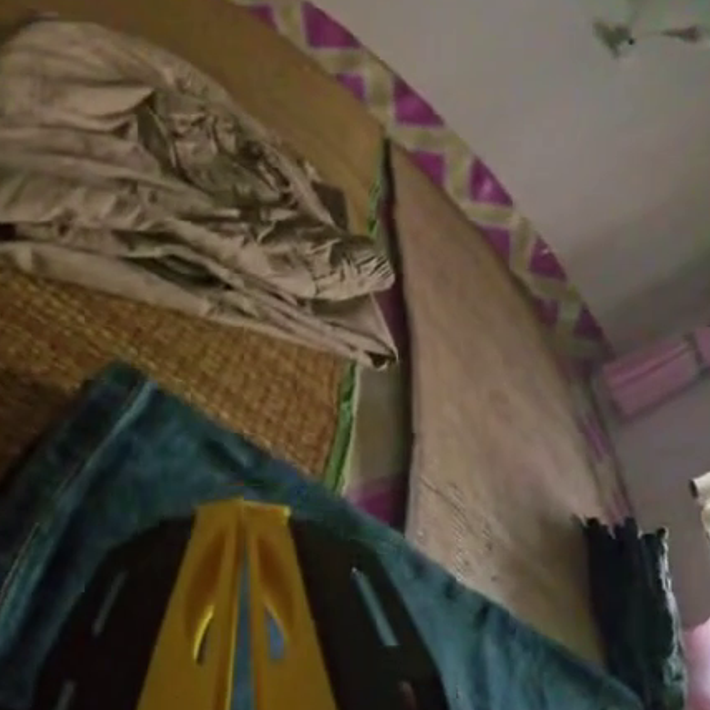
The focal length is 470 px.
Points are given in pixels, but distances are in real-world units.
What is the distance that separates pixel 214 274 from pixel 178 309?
46mm

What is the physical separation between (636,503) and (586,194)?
154.6cm

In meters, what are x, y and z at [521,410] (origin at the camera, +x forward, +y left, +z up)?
(1.196, -0.432, -0.124)

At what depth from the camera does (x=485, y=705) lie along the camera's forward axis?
460mm

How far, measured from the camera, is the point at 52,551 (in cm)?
20.0

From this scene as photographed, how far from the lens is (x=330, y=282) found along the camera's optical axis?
0.565 metres

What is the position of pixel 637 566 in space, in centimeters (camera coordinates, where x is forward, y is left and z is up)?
(99.3, -73.0, -45.6)

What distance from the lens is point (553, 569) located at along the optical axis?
852 millimetres

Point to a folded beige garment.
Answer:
(145,188)

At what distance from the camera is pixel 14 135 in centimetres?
31.1

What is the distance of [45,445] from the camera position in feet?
0.756

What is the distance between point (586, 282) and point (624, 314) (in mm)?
331

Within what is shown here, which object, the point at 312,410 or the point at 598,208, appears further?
the point at 598,208

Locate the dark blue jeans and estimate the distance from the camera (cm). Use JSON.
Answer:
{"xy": [103, 520], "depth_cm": 23.5}

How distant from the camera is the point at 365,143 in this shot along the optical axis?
5.000 feet

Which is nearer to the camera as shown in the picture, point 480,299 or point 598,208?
point 480,299

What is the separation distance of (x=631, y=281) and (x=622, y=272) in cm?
7.8

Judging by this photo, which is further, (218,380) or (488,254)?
(488,254)

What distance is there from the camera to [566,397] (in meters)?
1.887
